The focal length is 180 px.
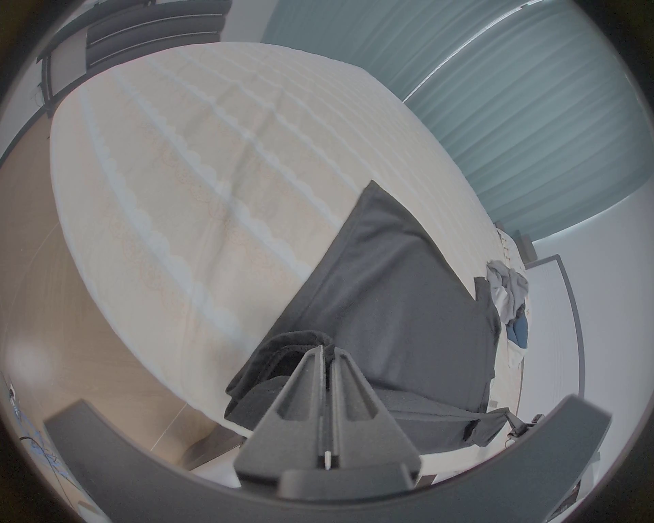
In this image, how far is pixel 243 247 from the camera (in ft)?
0.47

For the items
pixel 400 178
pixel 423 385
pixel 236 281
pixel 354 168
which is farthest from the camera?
pixel 400 178

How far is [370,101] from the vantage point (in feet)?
1.51

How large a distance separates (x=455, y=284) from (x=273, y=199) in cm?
36.3

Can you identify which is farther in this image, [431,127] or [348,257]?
[431,127]

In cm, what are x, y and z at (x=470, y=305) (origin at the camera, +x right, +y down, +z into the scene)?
(33.2, 10.1, 32.7)

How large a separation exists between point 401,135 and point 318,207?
503mm

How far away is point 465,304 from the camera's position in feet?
1.02

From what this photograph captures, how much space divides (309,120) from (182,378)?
14.41 inches

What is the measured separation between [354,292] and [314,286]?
4.4cm

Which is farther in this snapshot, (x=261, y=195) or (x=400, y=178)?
(x=400, y=178)

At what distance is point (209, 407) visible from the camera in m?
0.10

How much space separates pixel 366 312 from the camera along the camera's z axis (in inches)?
7.10

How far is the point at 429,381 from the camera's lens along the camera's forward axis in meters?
0.20

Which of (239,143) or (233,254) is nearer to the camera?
(233,254)

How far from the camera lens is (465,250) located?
417 millimetres

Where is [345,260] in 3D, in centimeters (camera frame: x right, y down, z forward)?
(2.1, -0.1, 18.9)

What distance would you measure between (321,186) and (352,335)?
174 millimetres

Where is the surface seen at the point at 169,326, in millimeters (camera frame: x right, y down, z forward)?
(-115, 48, 99)

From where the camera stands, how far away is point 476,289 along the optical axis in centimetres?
38.0

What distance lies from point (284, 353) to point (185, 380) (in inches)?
3.19

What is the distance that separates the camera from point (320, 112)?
27.2 cm

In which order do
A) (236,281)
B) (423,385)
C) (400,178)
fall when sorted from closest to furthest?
(236,281) < (423,385) < (400,178)
